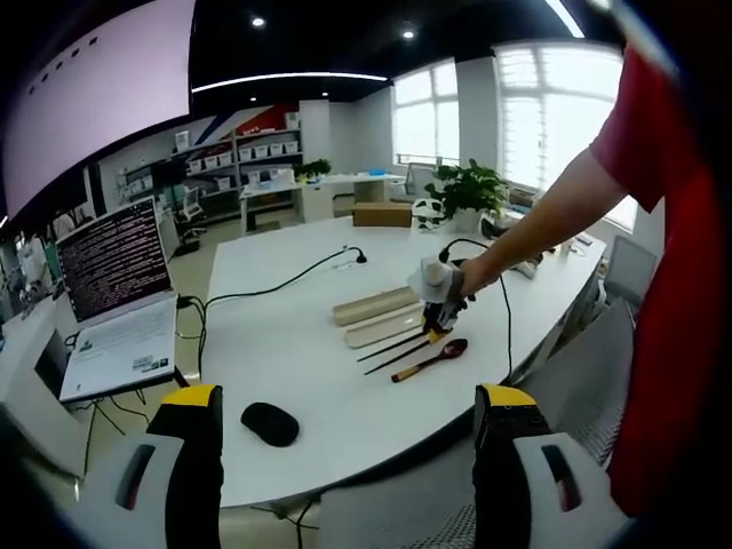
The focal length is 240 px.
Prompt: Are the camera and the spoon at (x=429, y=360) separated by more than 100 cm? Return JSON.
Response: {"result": false}

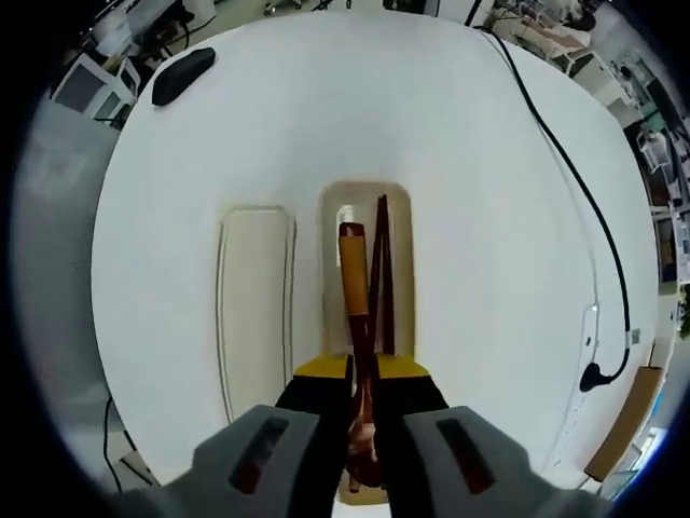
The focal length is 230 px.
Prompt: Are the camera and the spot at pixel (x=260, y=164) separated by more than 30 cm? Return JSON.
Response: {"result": false}

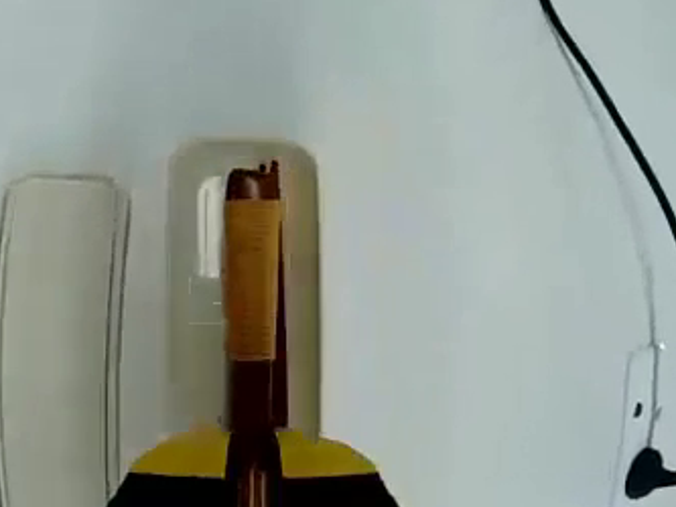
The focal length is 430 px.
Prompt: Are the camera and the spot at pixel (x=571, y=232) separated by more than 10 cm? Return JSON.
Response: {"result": true}

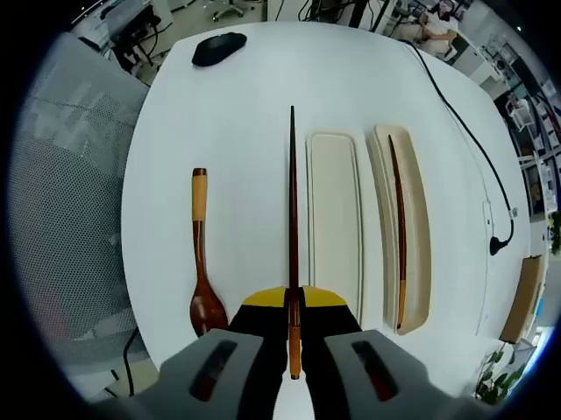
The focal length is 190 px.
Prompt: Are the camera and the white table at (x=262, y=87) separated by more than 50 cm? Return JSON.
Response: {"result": false}

